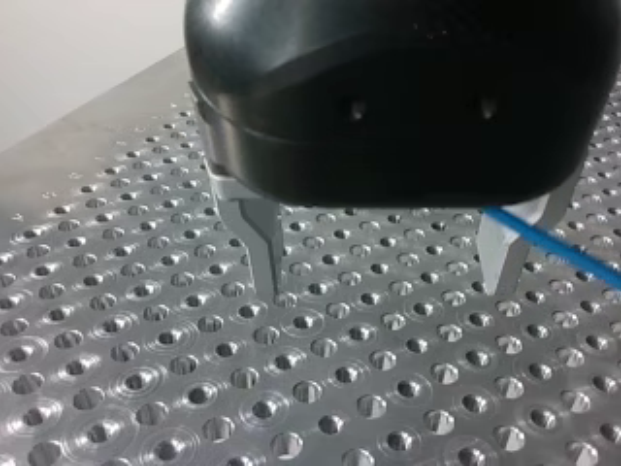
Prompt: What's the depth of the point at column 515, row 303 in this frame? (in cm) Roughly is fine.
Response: 22

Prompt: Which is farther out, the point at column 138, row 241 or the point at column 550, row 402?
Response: point at column 138, row 241

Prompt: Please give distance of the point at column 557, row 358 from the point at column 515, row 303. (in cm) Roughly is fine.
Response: 3

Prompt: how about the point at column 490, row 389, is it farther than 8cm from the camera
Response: Yes.

